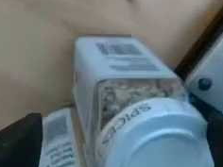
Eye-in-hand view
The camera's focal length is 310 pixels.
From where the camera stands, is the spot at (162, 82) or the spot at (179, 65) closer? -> the spot at (162, 82)
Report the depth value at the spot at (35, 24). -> about 19.1 centimetres
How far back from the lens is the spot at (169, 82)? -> about 13.6 centimetres
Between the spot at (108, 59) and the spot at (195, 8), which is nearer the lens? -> the spot at (108, 59)
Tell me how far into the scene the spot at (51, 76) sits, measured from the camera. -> about 20.7 centimetres
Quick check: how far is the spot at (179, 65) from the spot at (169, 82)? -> about 8.9 centimetres
